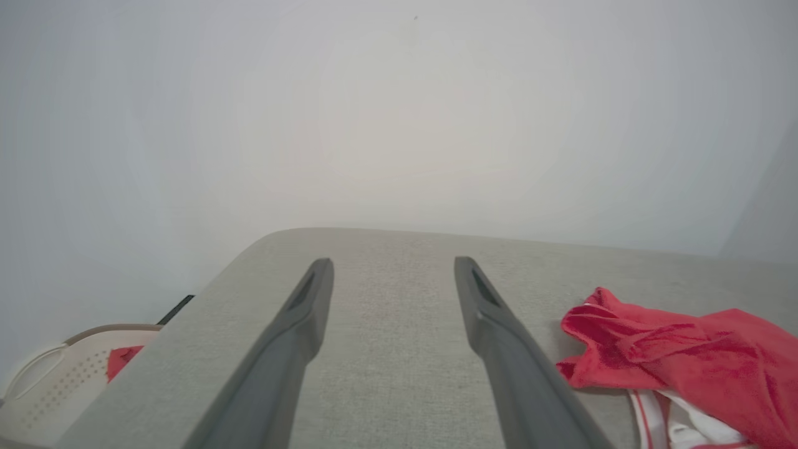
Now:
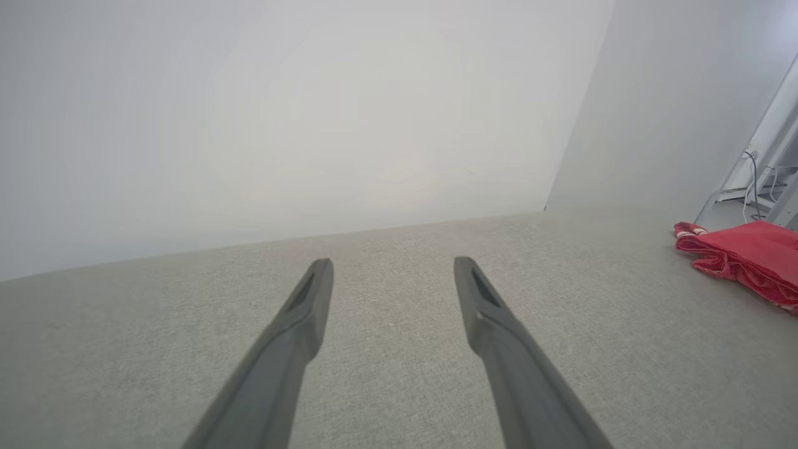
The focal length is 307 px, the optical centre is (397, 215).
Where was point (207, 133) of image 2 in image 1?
[428, 144]
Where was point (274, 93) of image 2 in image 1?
[479, 120]
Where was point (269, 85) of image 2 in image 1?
[477, 114]
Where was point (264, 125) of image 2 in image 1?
[466, 141]
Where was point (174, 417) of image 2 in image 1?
[431, 295]
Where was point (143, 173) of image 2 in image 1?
[382, 166]
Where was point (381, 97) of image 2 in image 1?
[561, 127]
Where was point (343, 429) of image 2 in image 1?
[536, 327]
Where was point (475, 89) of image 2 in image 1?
[650, 125]
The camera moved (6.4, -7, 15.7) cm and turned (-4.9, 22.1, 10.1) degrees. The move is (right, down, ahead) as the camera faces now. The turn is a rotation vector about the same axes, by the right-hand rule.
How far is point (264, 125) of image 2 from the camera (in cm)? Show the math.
Same point in image 1: (466, 141)
Lens distortion: small
Without the rotation = (466, 141) rotated by (4.9, -22.1, -10.1) degrees = (330, 112)
Parallax in x = 330 - 264 = 66 px
Pixels from centre = 330 - 397 = -67 px
Depth = (focal length * move right - pixels from centre * move ahead) / parallax = (307 * 6.4 - (-67) * 15.7) / 66 = (1964.8 - (-1051.9)) / 66 = 3016.7 / 66 = 45.7 cm
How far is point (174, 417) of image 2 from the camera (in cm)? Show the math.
Same point in image 1: (431, 295)
Lens distortion: too large to triangulate
Estimated depth ≈ 19.8 cm
